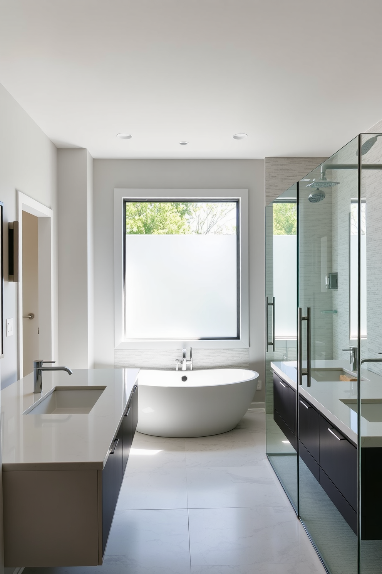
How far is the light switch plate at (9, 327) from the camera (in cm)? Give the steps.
Opposite edges: (9, 318), (9, 336)
Real size ≈ 11.8 cm
Size in the image = 336 - 318 = 18 px
Focal length ≈ 420 px
Distance from the camera = focal length * real size / size in the image = 420 * 11.8 / 18 = 275.3 cm
